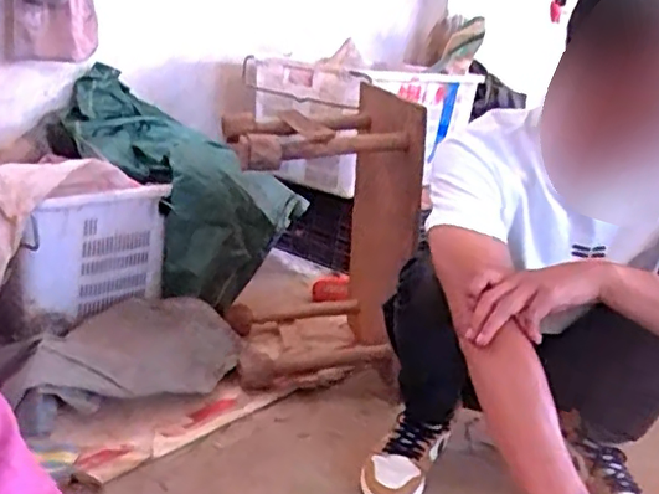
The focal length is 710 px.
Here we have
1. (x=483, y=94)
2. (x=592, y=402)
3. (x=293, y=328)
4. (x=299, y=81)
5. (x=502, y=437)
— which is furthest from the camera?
(x=483, y=94)

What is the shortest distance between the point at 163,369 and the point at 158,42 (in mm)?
960

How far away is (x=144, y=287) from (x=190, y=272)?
10.0 centimetres

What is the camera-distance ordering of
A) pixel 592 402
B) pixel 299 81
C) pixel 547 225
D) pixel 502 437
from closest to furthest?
pixel 502 437
pixel 547 225
pixel 592 402
pixel 299 81

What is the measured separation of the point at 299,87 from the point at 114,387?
0.903 m

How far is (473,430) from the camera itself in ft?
4.435

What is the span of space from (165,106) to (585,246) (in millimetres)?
1226

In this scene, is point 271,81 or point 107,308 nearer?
point 107,308

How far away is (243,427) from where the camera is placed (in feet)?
4.260

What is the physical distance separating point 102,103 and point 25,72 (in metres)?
0.182

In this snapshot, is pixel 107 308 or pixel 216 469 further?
pixel 107 308

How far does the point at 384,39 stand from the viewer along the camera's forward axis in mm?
2261

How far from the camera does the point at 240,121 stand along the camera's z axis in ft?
4.611

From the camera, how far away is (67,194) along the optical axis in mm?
1305

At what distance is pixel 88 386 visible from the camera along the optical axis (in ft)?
3.891

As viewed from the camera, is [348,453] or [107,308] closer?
[348,453]

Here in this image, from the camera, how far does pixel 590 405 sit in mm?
1181

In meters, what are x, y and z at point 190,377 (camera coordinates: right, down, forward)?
(-0.270, 0.254, 1.364)

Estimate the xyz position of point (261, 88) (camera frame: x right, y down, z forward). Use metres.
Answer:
(-0.174, -0.403, 1.800)

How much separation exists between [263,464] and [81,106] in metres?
0.929

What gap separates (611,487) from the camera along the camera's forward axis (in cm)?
117.0

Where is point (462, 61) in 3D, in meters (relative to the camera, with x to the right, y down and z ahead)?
(0.378, -0.529, 2.045)

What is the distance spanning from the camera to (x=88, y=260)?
1.380 meters
